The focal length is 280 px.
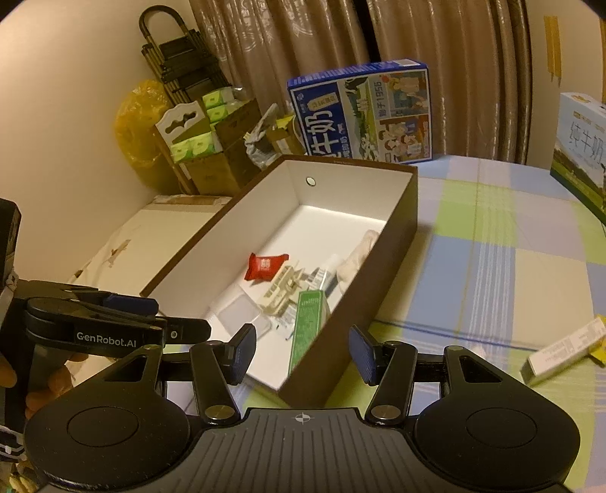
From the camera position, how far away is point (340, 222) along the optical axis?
49.9cm

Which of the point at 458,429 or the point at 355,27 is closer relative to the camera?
the point at 458,429

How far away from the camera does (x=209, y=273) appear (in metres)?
0.420

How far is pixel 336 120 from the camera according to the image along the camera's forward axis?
19.97 inches

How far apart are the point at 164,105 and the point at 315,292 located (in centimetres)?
146.8

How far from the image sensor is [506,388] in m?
0.056

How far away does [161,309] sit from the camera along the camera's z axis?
0.358 meters

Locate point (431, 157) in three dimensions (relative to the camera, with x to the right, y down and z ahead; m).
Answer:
(0.289, -0.234, 0.560)

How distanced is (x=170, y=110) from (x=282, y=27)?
2.631ft

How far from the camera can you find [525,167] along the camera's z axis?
1.559 ft

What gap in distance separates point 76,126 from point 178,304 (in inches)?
56.49

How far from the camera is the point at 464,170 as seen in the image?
1.700 feet

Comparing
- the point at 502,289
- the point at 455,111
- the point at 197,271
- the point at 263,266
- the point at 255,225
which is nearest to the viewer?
the point at 502,289

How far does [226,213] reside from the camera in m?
0.418

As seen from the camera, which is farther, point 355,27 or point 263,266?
point 355,27

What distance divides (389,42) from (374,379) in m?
1.502

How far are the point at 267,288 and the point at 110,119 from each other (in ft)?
4.969

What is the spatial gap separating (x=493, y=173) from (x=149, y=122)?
4.887ft

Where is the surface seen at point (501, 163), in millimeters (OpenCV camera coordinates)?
(457, -227, 507)

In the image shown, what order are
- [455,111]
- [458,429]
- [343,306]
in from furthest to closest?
[455,111], [343,306], [458,429]

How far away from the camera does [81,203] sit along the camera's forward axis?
1.186 m

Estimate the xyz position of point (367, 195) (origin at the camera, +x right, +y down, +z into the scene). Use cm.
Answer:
(10.7, -10.9, 45.1)

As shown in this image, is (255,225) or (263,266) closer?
(263,266)
